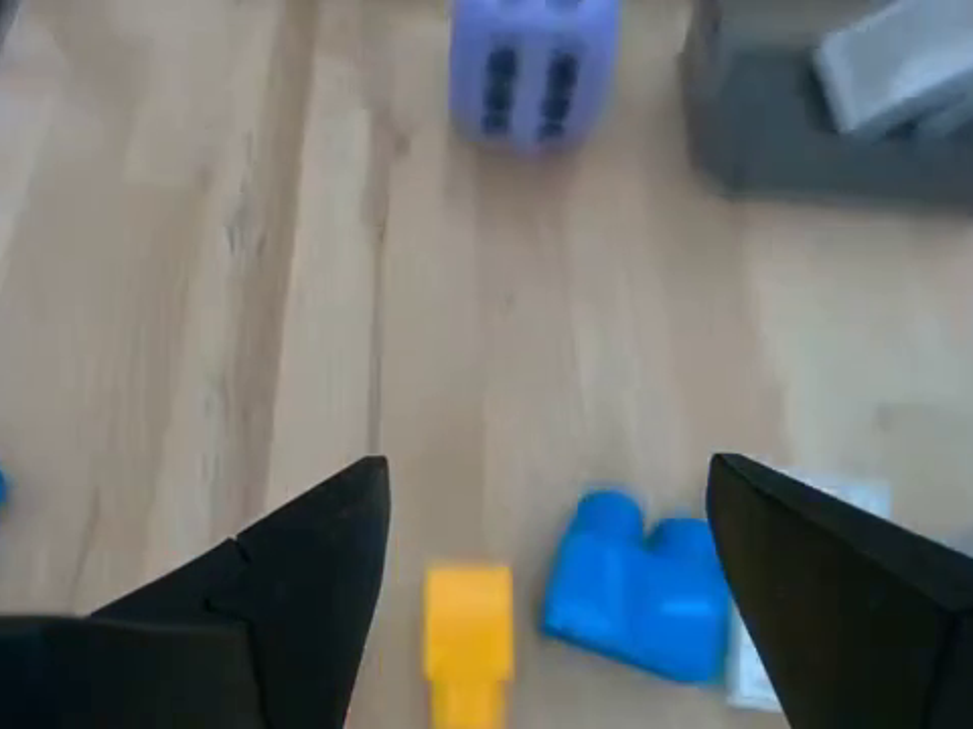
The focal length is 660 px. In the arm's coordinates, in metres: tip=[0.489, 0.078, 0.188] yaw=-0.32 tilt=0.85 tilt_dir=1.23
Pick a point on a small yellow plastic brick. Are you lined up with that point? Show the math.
Small yellow plastic brick: at (469, 588)
Going straight down, the gripper lands at: (503, 606)
Error right in the picture ~ -0.012 m
Error up in the picture ~ 0.005 m
Picture right, in the arm's axes = (cos(yaw), sin(yaw)) = (cos(-0.32), sin(-0.32)) = (0.949, -0.315)
Picture up, in the arm's axes = (-sin(yaw), cos(yaw)) = (0.315, 0.949)
Move = error right * picture right + error up * picture up = -0.012 * (0.949, -0.315) + 0.005 * (0.315, 0.949) = (-0.010, 0.009) m
Target = tip + move = (0.489, 0.078) + (-0.010, 0.009) = (0.479, 0.087) m
Distance to move = sqrt((-0.010)**2 + 0.009**2) = 0.013 m
Lined up (within 0.02 m)? 0.013 < 0.02, so yes
